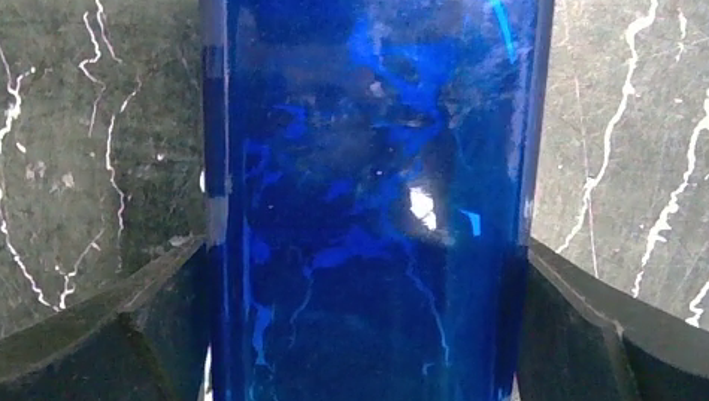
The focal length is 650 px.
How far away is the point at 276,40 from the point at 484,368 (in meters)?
0.071

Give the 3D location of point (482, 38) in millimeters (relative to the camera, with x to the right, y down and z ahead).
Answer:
(21, -26, 103)

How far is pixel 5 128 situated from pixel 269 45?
3.59 inches

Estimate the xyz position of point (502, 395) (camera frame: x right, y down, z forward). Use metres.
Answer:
(0.028, 0.037, 0.125)

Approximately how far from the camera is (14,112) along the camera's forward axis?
0.156 m

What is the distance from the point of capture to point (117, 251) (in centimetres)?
17.1

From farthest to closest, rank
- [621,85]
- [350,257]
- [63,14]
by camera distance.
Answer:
1. [621,85]
2. [63,14]
3. [350,257]

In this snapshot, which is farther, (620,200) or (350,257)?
(620,200)

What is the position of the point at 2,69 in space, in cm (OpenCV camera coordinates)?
(-8.3, -3.1, 15.3)

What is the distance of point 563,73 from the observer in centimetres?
17.1

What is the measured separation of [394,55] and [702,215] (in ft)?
0.441

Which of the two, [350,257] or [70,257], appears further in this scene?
[70,257]

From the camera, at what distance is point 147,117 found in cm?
16.1

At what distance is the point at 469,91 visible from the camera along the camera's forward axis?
10.6 centimetres

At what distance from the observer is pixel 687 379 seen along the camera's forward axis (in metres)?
0.065

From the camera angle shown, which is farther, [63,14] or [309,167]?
[63,14]

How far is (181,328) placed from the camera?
0.120 m

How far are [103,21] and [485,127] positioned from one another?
9.8 centimetres

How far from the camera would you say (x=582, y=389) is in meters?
0.093

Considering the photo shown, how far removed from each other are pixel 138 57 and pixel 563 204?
12.1 cm

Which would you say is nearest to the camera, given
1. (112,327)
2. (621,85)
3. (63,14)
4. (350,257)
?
(112,327)

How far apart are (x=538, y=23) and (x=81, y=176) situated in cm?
11.7

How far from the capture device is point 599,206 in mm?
185
